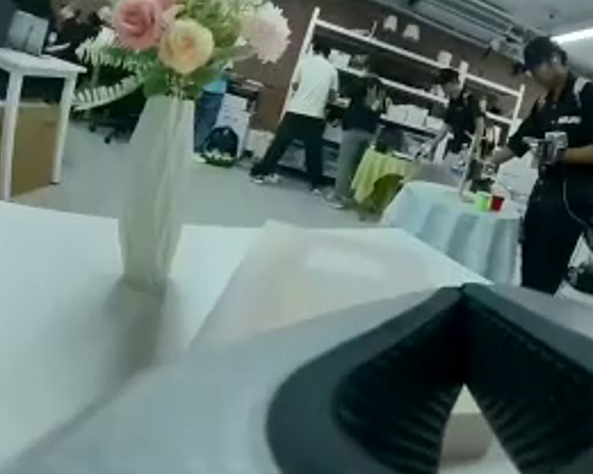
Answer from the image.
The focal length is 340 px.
| point (185, 244) depth estimate | 0.57 m |
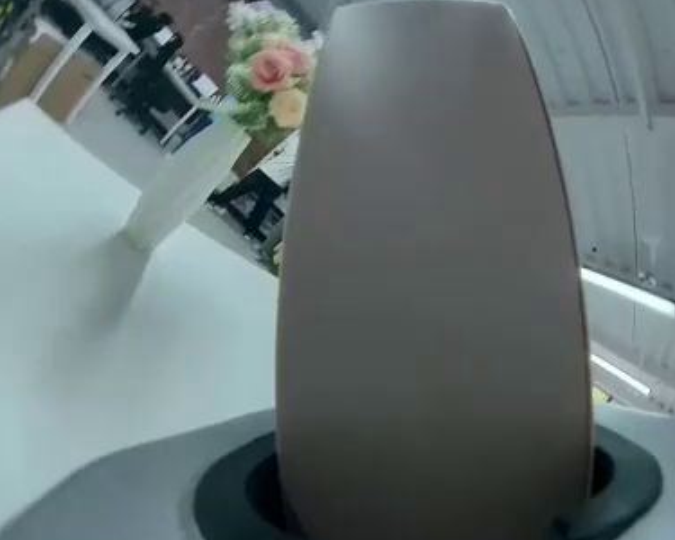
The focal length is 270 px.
| point (238, 168) depth estimate | 4.13 m |
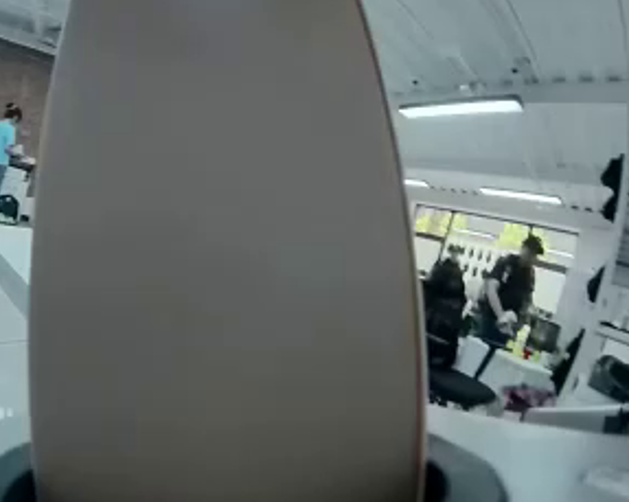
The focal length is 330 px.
| point (410, 25) depth estimate | 2.49 m |
